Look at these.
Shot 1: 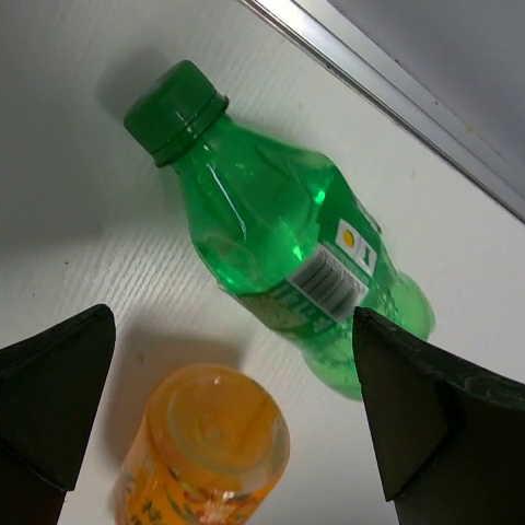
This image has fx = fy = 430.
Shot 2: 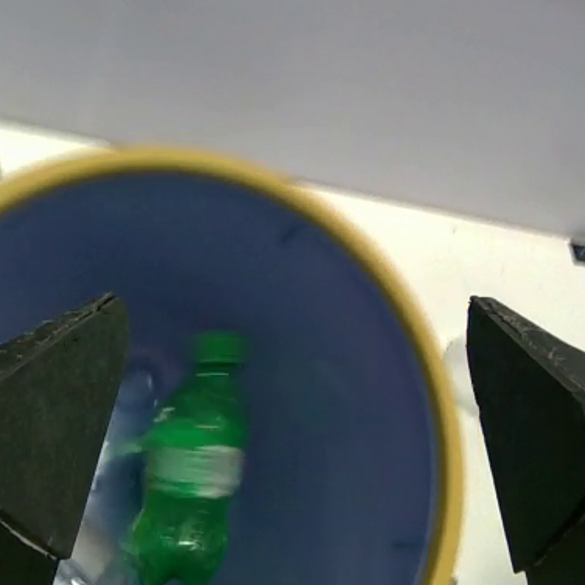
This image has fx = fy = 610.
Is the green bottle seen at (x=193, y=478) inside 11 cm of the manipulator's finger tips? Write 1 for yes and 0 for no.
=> 0
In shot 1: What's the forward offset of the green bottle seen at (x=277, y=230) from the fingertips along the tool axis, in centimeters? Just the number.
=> 1.6
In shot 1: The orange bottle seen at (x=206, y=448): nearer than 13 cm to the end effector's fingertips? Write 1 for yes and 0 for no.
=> 1
